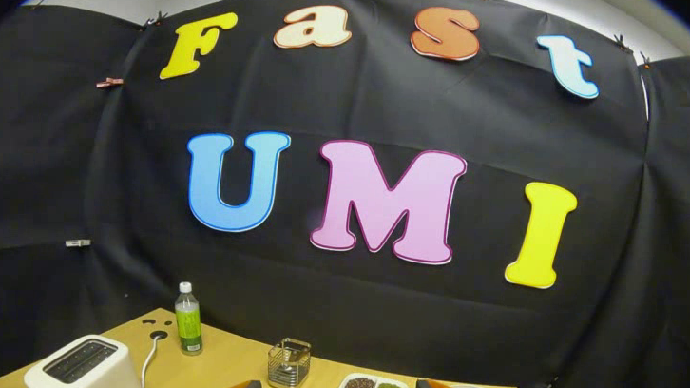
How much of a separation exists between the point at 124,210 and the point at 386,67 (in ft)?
3.312

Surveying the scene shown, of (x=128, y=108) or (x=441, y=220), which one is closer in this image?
(x=441, y=220)

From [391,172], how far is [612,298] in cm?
76.1

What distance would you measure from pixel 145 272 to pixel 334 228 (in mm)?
707

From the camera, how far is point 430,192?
0.731 metres

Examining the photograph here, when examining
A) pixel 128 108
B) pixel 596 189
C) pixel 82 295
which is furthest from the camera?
pixel 128 108

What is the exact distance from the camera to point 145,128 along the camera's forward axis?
0.934m

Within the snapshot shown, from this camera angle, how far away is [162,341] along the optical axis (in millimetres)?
646

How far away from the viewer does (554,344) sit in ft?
2.080

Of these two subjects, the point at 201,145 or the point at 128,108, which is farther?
the point at 128,108

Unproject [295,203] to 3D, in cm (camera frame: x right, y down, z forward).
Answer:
(-12.8, 2.7, 79.7)

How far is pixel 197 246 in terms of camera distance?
854mm

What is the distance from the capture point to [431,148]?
0.740m

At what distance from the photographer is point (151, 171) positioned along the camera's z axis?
912 millimetres

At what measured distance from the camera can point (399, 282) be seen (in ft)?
2.394

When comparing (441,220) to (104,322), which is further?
(104,322)

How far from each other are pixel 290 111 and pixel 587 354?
46.68 inches

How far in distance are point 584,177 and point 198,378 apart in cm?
111.6

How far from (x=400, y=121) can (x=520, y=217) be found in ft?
1.309

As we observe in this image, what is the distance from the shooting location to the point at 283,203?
804 mm

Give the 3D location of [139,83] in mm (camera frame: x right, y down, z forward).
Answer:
(-793, -571, 972)

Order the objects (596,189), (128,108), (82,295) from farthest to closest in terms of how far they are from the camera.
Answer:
(128,108) > (82,295) > (596,189)

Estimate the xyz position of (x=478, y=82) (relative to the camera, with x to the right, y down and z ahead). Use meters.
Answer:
(0.340, -0.359, 0.726)
